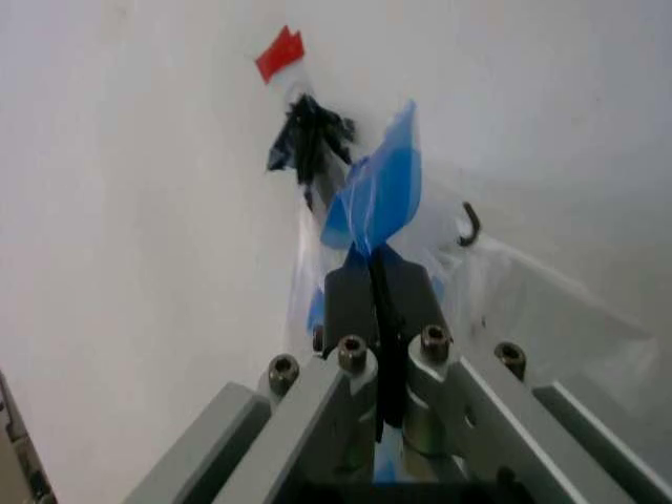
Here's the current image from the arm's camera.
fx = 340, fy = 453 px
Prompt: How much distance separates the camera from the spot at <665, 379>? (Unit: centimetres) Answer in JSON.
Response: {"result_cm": 29.1}

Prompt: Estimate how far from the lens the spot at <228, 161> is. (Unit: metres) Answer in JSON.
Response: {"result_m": 0.434}

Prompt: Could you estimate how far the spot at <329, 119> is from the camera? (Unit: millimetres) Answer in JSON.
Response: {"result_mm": 355}

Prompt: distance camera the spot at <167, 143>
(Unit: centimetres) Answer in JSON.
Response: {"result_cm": 46.8}

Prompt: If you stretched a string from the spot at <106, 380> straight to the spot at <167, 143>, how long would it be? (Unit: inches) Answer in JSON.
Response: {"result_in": 13.8}

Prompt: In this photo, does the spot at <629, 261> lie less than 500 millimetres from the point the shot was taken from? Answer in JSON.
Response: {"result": true}

